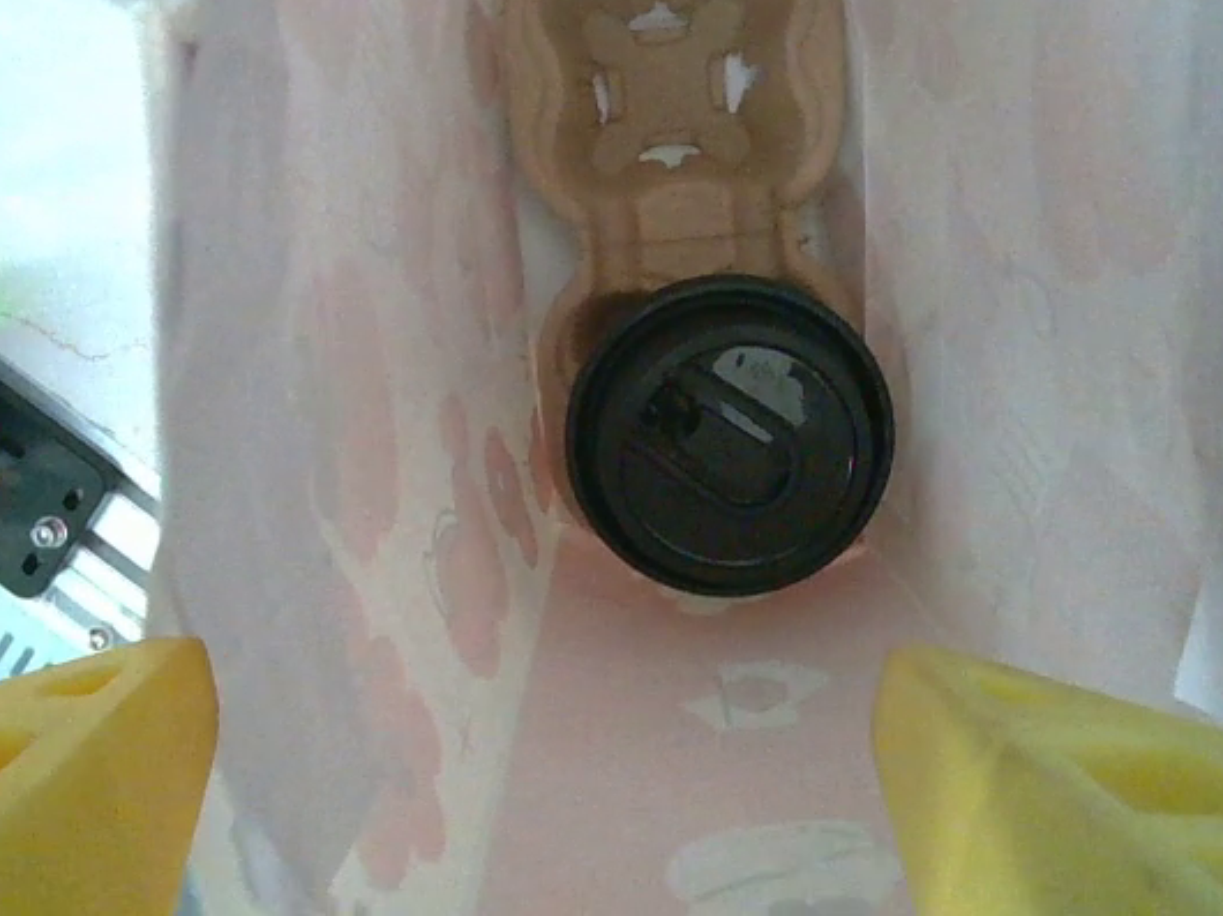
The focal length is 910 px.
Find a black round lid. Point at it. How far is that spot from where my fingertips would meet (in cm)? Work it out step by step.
Where the fingertips would meet: at (546, 686), depth ≈ 9.4 cm
Black round lid: at (730, 414), depth ≈ 23.2 cm
Forward = object depth − fingertip depth = 23.2 − 9.4 = 13.8 cm
Right of the fingertips ≈ 4.9 cm
Down from the fingertips ≈ -2.0 cm
Total distance = √(forward² + right² + down²) = √(13.8² + 4.9² + (-2.0)²) = 14.8 cm
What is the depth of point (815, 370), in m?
0.232
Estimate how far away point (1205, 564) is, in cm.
12.9
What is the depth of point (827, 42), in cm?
28.1
